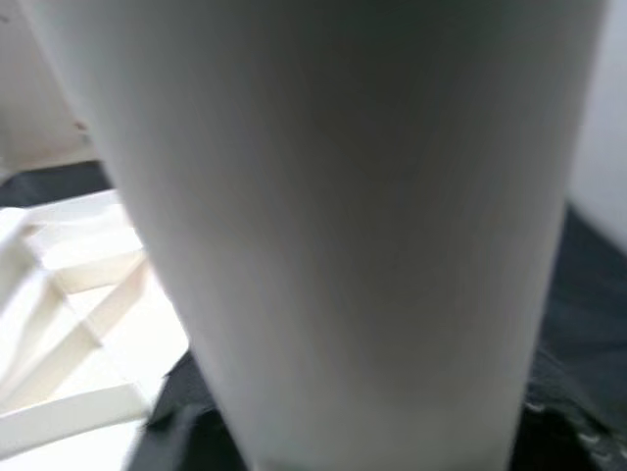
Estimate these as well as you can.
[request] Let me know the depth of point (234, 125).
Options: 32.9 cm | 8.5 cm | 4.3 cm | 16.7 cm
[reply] 4.3 cm
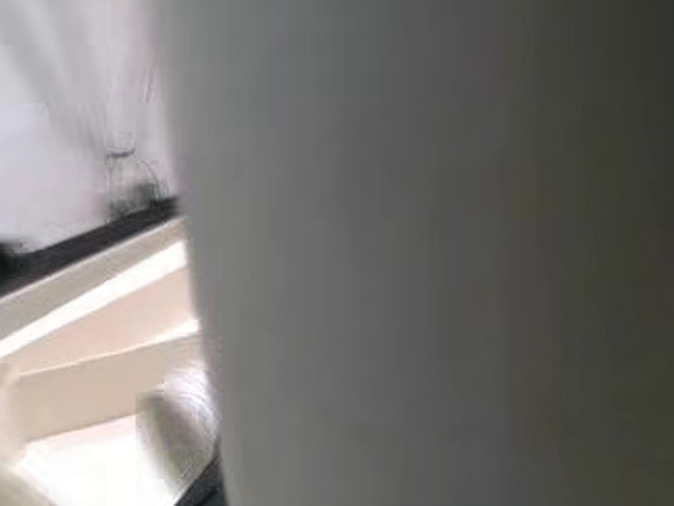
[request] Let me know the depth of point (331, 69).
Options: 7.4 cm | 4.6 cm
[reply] 4.6 cm
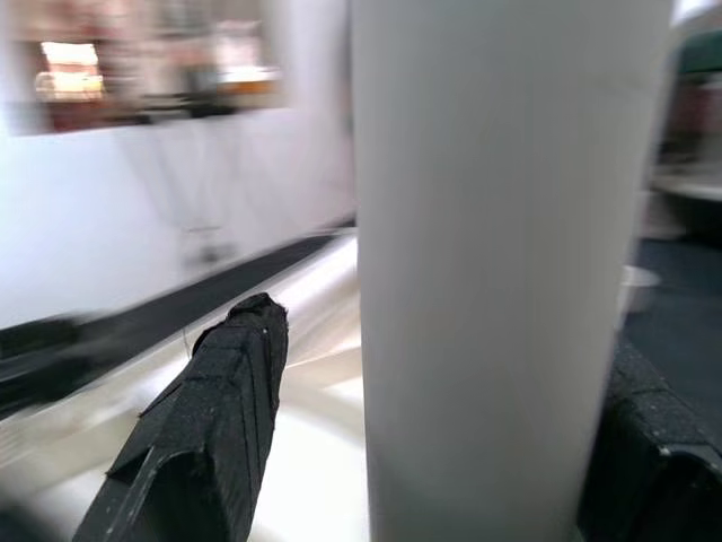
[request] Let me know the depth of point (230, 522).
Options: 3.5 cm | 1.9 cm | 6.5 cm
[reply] 6.5 cm
